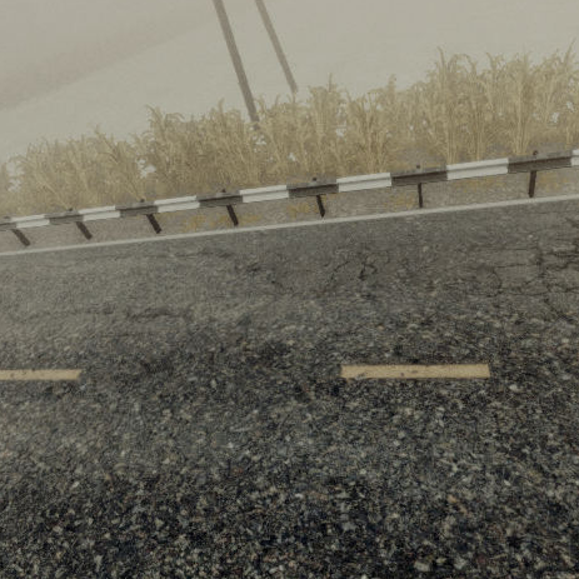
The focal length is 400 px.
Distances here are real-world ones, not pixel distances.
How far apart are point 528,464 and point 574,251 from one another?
3385 mm

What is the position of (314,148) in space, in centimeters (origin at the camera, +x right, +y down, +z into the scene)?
(62, -337, 925)

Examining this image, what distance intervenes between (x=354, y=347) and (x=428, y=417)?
1336mm

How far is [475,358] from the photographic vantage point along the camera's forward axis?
187 inches

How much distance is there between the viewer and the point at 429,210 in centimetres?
729

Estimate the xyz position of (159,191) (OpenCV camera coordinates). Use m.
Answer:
(-3.40, -2.63, 10.84)

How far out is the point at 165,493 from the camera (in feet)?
15.6

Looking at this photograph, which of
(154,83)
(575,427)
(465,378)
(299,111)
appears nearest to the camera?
(575,427)

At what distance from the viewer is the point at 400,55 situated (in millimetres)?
17717

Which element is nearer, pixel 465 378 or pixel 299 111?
pixel 465 378

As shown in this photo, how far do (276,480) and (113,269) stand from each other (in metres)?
5.98

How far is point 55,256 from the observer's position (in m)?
9.80

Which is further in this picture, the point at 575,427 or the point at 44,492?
the point at 44,492

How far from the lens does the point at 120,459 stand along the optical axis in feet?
17.2

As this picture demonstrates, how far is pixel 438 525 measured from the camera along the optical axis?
147 inches

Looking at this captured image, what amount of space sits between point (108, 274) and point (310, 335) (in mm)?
4943

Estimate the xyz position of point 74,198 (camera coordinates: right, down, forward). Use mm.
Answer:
(-5728, -2512, 11234)

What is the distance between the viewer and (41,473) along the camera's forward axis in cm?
544

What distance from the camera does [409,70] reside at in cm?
1582

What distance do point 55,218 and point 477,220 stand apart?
9252 millimetres

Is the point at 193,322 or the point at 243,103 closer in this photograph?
the point at 193,322

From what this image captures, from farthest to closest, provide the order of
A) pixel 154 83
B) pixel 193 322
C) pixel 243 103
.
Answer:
1. pixel 154 83
2. pixel 243 103
3. pixel 193 322
